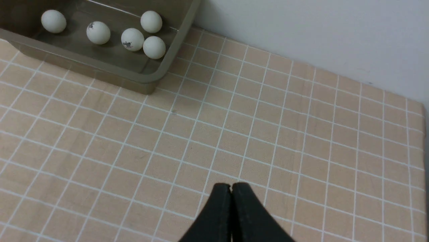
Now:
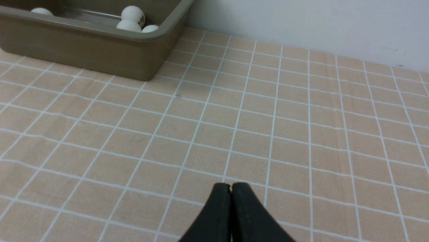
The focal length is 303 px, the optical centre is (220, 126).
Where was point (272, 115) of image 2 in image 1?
[247, 136]
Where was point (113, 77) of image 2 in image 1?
[120, 89]
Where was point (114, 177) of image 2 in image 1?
[124, 191]
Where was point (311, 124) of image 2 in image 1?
[277, 146]
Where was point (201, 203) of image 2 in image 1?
[185, 215]
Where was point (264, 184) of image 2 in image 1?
hidden
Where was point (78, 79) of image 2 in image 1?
[91, 90]
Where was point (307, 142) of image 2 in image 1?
[270, 163]
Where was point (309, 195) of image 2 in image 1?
hidden
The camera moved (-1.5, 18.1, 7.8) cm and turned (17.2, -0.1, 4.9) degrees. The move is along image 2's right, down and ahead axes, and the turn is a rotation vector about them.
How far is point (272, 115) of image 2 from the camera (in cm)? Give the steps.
Match in image 1: (247, 136)
Lens distortion: small
Without the rotation = (247, 136) rotated by (-17.2, 0.1, -4.9) degrees = (254, 228)
Disparity in y = 228 - 115 = 113 px
Pixels from centre = 228 - 126 = 102 px
Depth = (focal length · move down - pixels from centre · move ahead) / disparity = (303 · 18.1 - 102 · 7.8) / 113 = (5484.3 - 795.6) / 113 = 4688.7 / 113 = 41.5 cm
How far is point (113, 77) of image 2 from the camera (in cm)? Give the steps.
Match in image 1: (120, 89)
Lens distortion: small
Without the rotation = (120, 89) rotated by (-17.2, 0.1, -4.9) degrees = (120, 189)
Disparity in y = 189 - 77 = 112 px
Pixels from centre = 189 - 126 = 63 px
Depth = (focal length · move down - pixels from centre · move ahead) / disparity = (303 · 18.1 - 63 · 7.8) / 112 = (5484.3 - 491.4) / 112 = 4992.9 / 112 = 44.6 cm
